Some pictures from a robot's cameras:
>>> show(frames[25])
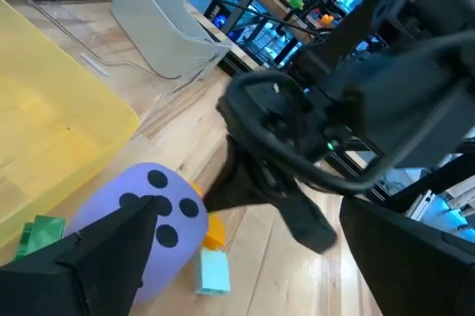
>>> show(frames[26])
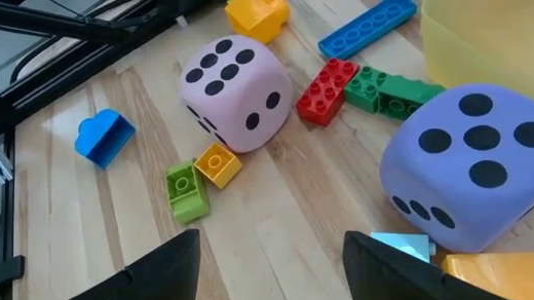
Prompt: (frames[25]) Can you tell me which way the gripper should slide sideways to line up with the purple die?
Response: Left.

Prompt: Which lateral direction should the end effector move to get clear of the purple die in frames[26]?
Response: Left.

